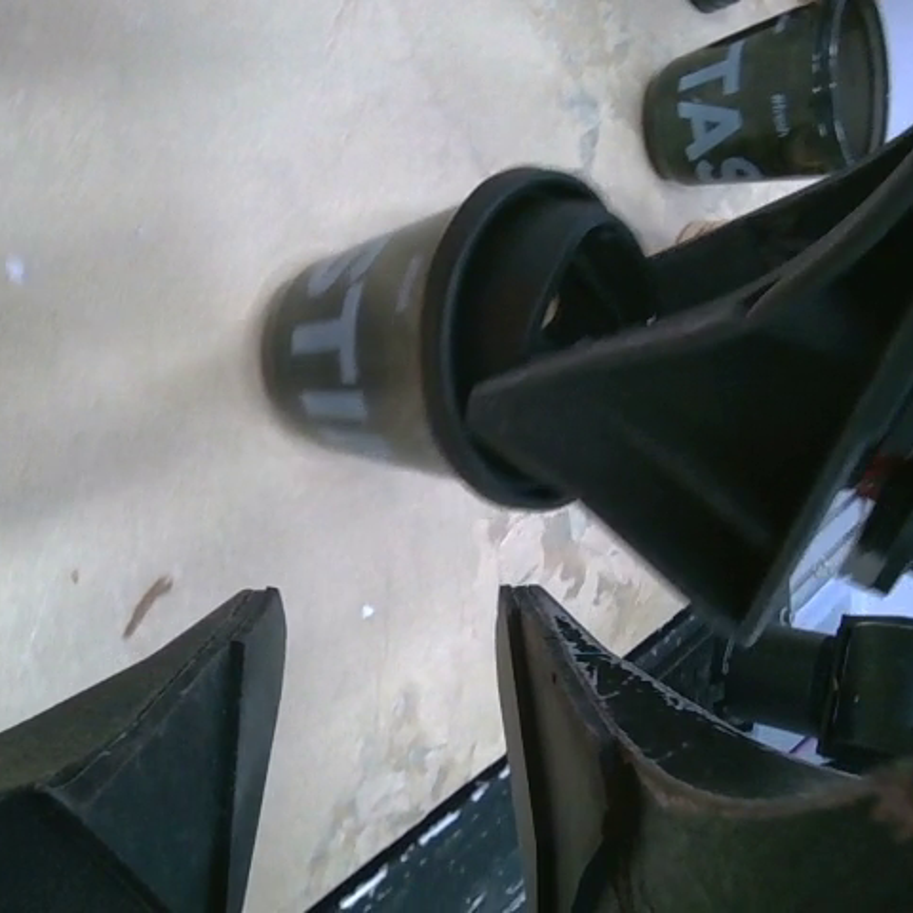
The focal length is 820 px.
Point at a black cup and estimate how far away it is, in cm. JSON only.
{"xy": [763, 105], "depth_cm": 37.4}
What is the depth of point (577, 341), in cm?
21.9
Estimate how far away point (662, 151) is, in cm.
42.4
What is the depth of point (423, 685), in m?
0.331
